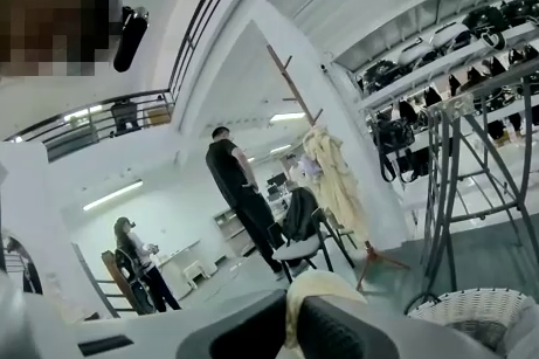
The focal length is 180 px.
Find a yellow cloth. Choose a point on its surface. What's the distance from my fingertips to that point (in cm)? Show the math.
Where the fingertips would meet: at (285, 286), depth ≈ 10.7 cm
Yellow cloth: at (337, 195), depth ≈ 95.1 cm
Ahead = object depth − fingertip depth = 95.1 − 10.7 = 84.4 cm
Right of the fingertips ≈ 23.0 cm
Down from the fingertips ≈ -9.3 cm
Distance = √(ahead² + right² + down²) = √(84.4² + 23.0² + (-9.3)²) = 88.0 cm
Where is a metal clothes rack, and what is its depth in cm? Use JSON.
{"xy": [446, 139], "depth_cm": 37.9}
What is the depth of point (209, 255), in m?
3.62
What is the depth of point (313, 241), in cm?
123.3
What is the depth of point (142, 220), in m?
2.87
